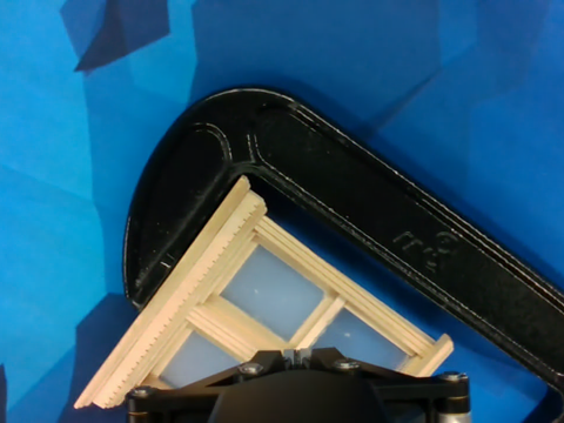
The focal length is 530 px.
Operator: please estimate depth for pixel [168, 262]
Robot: about 27.3 cm
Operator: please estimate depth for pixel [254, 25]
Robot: about 26.6 cm
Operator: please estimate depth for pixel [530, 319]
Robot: about 28.0 cm
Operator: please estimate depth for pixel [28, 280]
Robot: about 30.6 cm
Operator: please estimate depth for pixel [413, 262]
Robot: about 27.6 cm
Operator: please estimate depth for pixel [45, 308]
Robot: about 30.9 cm
